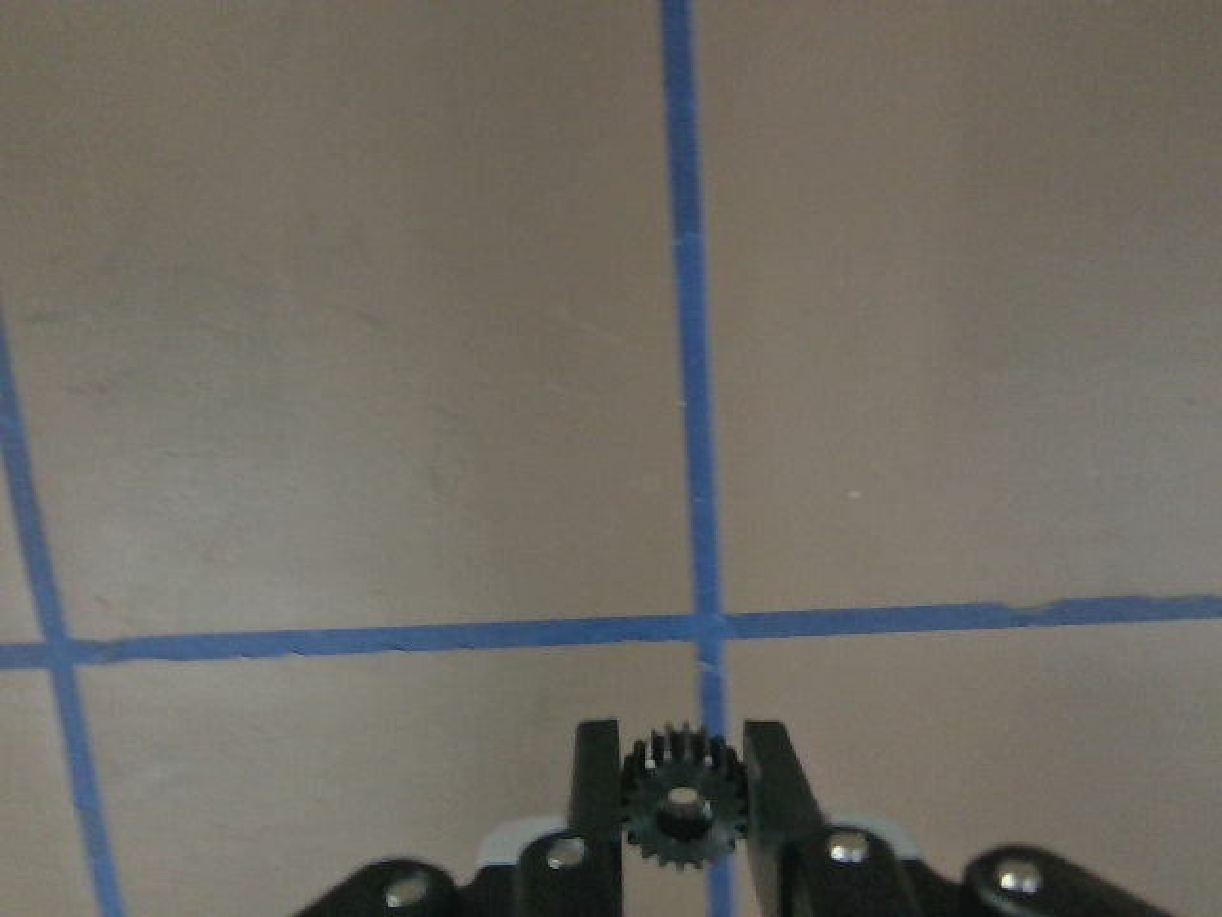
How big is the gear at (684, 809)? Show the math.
Actual span ≈ 2.1 cm
Opposite edges: (684, 725), (684, 864)
Span in the image = 864 − 725 = 139 px
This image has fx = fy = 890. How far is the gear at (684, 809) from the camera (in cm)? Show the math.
Depth = focal length × actual span ÷ span in the image = 890 × 2.1 ÷ 139 = 13.4 cm
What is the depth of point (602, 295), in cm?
29.8
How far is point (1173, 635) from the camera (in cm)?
32.1
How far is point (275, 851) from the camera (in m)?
0.342
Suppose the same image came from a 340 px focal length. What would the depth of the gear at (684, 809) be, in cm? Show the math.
Depth = focal length × actual span ÷ span in the image = 340 × 2.1 ÷ 139 = 5.1 cm
